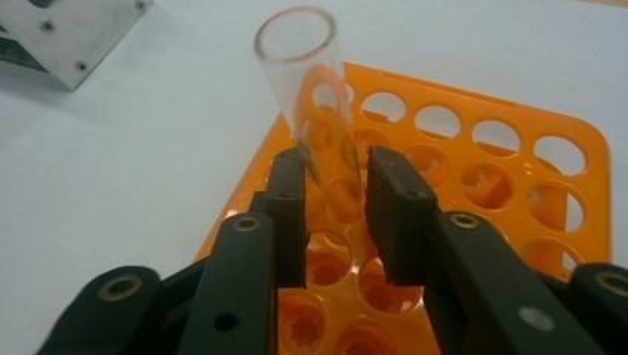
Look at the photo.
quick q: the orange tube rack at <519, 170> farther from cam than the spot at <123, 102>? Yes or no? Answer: no
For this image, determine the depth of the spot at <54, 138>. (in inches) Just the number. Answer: 7.9
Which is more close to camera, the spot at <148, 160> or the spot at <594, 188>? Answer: spot at <594, 188>
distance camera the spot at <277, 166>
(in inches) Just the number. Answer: 3.6
